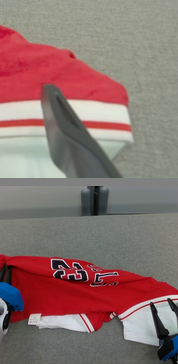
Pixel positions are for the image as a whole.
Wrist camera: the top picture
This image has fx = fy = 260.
- Need depth of the spot at (51, 177) from the camera.
1: 25.4 cm
2: 12.4 cm
3: 6.1 cm
- 2
- What depth would a depth sensor at the camera report for the spot at (154, 99)?
1: 8.0 cm
2: 3.6 cm
3: 17.5 cm
- 3
- how much farther is the spot at (105, 58) compared to the spot at (169, 176)
1: 5.1 cm
2: 2.5 cm
3: 10.6 cm
4: 21.8 cm
- 1
- What's the distance between the spot at (106, 43) and the spot at (105, 58)?
- 1.9 cm.
- Compute the depth of the spot at (160, 152) in camera coordinates.
1: 29.1 cm
2: 4.0 cm
3: 15.0 cm
4: 7.8 cm
- 3
- So is the spot at (106, 43) further from the camera than 10 cm, would you say?
1: Yes
2: No
- 1
